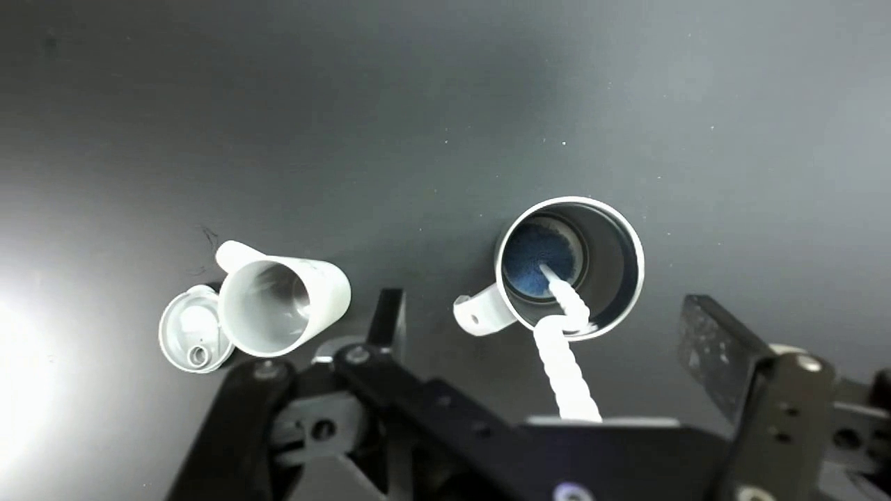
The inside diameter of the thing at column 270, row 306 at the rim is 77 mm.
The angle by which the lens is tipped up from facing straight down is 6 deg.
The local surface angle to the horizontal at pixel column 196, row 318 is 3 deg.
